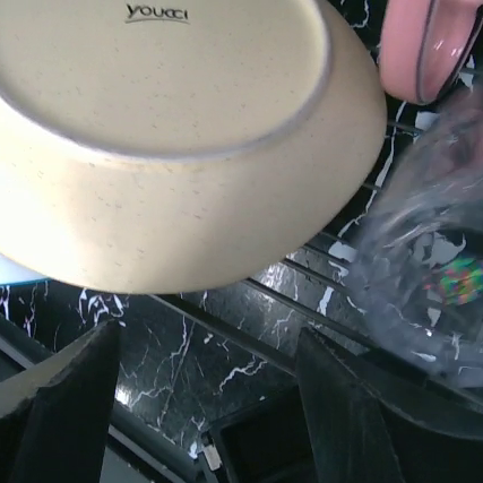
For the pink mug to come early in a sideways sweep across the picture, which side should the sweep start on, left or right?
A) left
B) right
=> B) right
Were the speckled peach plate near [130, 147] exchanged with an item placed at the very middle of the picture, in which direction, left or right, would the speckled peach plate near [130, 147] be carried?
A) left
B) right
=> B) right
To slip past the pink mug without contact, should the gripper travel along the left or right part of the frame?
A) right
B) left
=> B) left
